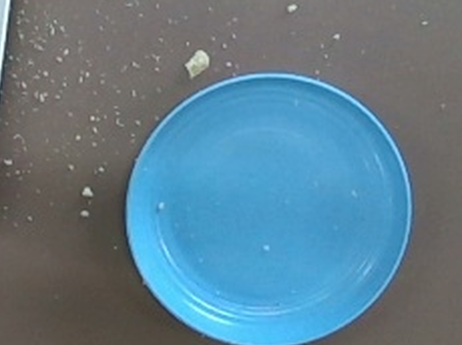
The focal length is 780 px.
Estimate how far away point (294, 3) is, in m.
0.536
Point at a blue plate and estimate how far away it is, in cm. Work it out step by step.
Position in the image: (272, 191)
Edge pixels: (127, 210), (410, 210)
Apparent size = 410 − 127 = 283 px
Actual size ≈ 19.7 cm
Distance = focal length × actual size ÷ apparent size = 780 × 19.7 ÷ 283 = 54.3 cm
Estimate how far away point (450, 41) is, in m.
0.535
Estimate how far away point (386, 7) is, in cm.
53.3
